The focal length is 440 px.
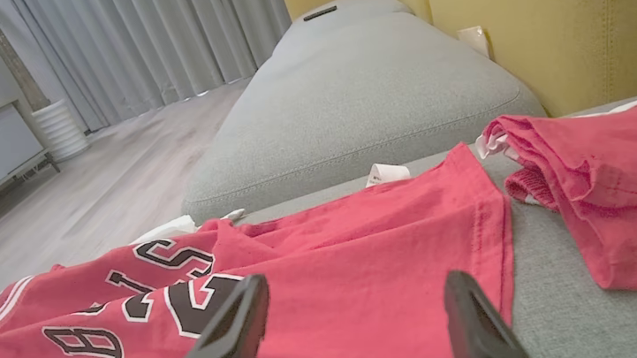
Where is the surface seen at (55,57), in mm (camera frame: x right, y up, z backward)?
(-2117, 965, -3825)

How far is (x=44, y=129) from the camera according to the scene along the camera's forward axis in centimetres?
307.9

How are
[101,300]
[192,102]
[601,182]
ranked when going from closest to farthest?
[601,182] → [101,300] → [192,102]

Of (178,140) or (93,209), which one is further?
(178,140)

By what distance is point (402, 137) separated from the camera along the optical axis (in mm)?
594

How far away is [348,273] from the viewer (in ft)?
0.811

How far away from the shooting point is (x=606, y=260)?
0.190 metres

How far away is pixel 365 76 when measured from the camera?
78.7cm

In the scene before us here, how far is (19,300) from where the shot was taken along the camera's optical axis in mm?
324

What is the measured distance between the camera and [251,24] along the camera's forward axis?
12.045 feet

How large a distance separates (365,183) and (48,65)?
13.620 ft

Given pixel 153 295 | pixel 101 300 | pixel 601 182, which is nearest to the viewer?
pixel 601 182

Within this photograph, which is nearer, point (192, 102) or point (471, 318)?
point (471, 318)

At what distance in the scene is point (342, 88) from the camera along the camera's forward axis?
2.490 ft

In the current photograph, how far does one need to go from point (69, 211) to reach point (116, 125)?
6.689ft

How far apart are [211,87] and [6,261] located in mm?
2385

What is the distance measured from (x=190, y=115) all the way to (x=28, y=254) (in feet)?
5.208

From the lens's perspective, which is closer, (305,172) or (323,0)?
(305,172)

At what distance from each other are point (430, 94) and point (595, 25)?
21.5 cm

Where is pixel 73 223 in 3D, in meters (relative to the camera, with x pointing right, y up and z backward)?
(-1.041, -0.193, -1.914)

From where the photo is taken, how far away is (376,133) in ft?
1.996

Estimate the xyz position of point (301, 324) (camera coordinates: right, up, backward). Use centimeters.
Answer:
(-1.0, -8.0, -23.1)

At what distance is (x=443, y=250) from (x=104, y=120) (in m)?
4.264
